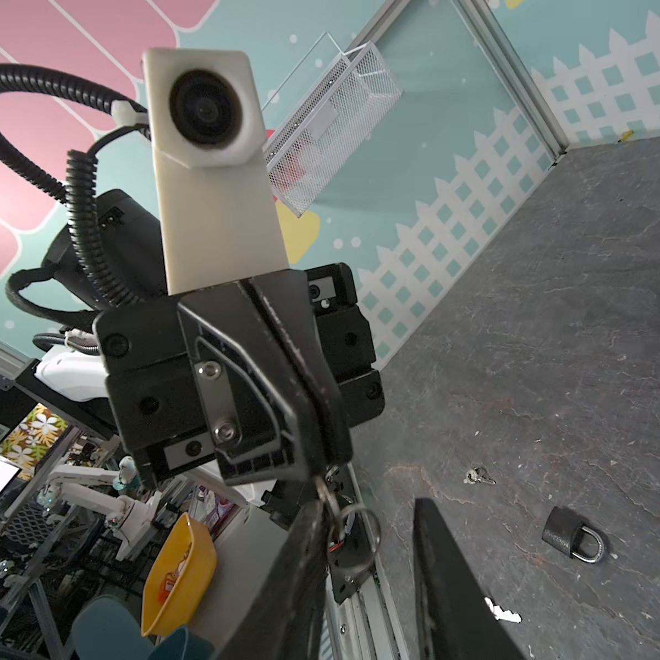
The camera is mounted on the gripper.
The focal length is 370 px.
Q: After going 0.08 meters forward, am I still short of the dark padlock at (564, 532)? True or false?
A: True
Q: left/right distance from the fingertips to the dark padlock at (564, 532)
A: Should be 0.178 meters right.
